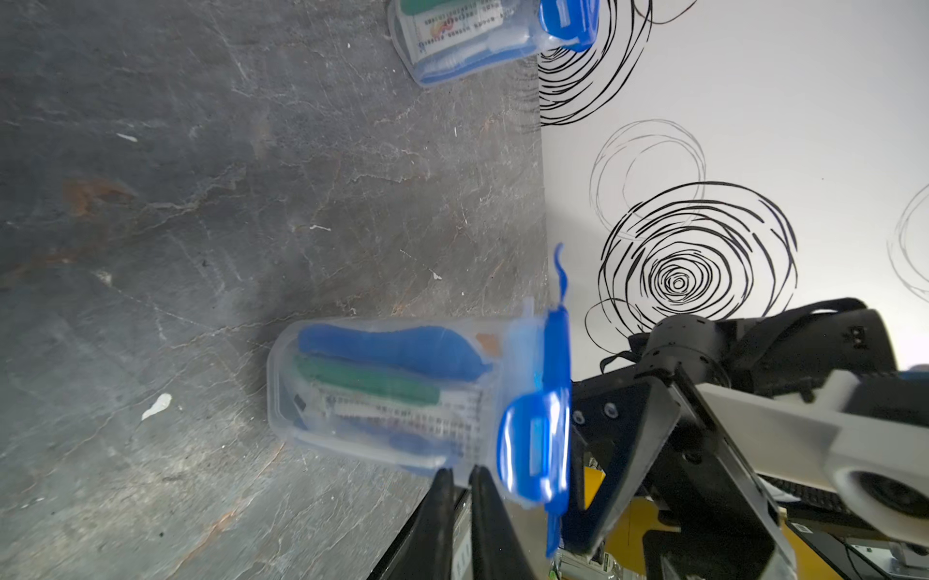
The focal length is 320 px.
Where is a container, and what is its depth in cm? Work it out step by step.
Position in the image: (453, 37)
Edge pixels: (394, 43), (592, 43)
Size in the image = 592 - 394 = 198 px
Actual size ≈ 15.3 cm
Distance from the camera = focal length * actual size / size in the image = 320 * 15.3 / 198 = 24.7 cm
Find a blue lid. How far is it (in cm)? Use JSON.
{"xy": [578, 19], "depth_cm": 20.7}
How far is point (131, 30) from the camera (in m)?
0.130
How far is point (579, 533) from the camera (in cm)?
13.6
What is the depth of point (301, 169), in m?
0.196
